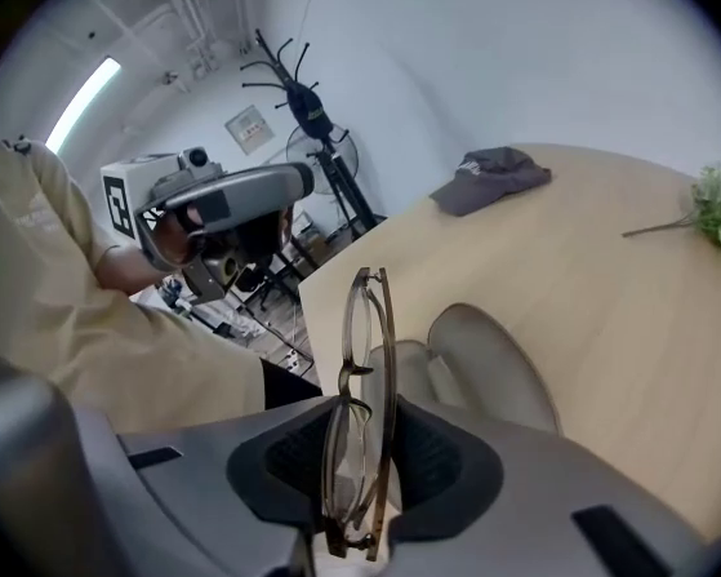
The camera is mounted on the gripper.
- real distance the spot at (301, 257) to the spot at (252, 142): 1.93 m
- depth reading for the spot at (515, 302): 0.22 m
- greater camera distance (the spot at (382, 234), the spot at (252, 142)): the spot at (252, 142)
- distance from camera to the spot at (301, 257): 2.84 m
